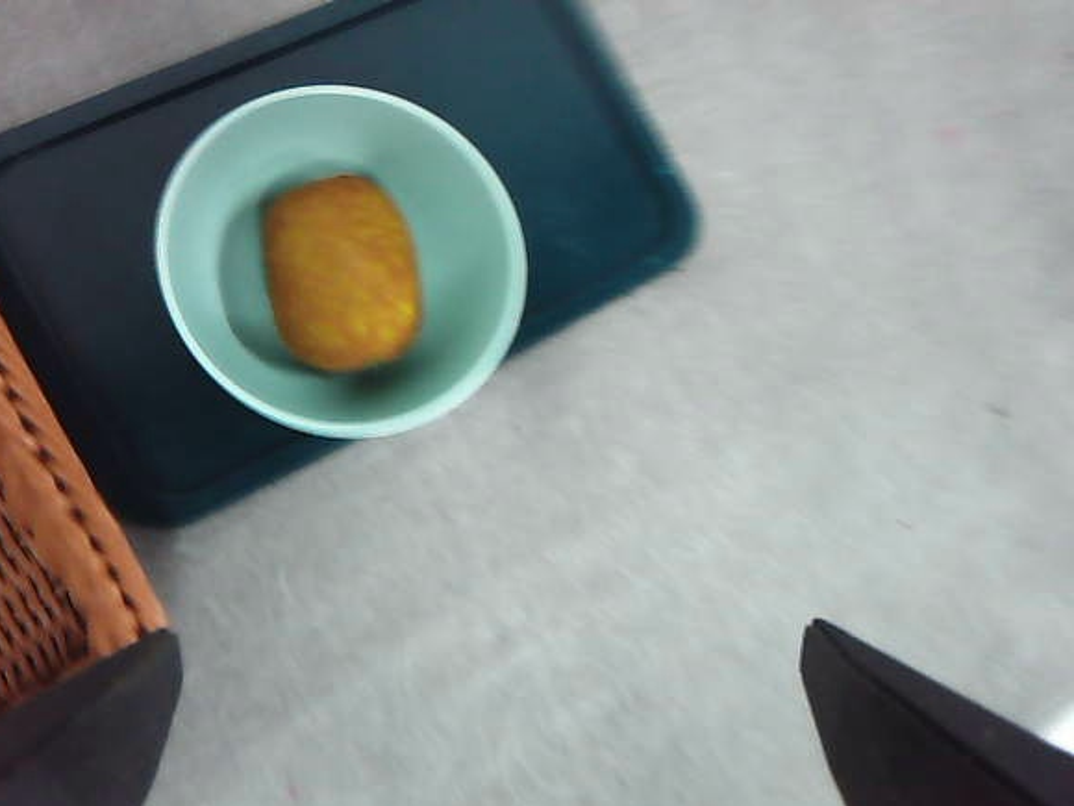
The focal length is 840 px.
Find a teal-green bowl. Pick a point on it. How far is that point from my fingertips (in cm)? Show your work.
Where the fingertips would meet: at (502, 647), depth ~ 12.3 cm
Teal-green bowl: at (487, 251), depth ~ 31.2 cm
Ahead = object depth - fingertip depth = 31.2 - 12.3 = 18.9 cm
Right of the fingertips ~ -0.4 cm
Down from the fingertips ~ -10.2 cm
Total distance = sqrt(ahead**2 + right**2 + down**2) = sqrt(18.9**2 + (-0.4)**2 + (-10.2)**2) = 21.5 cm
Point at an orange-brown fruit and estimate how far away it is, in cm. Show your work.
Position in the image: (343, 273)
Edge pixels: (324, 177), (359, 369)
Size in pixels = sqrt((359 - 324)**2 + (369 - 177)**2) = 195 px
True size ~ 7.2 cm
Depth = focal length * true size / size in pixels = 840 * 7.2 / 195 = 31.0 cm
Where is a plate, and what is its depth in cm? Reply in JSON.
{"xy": [611, 167], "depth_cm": 37.3}
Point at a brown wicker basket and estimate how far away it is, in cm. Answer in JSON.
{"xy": [0, 501], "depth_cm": 29.9}
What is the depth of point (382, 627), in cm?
32.9
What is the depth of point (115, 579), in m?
0.25
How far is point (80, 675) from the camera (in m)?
0.11
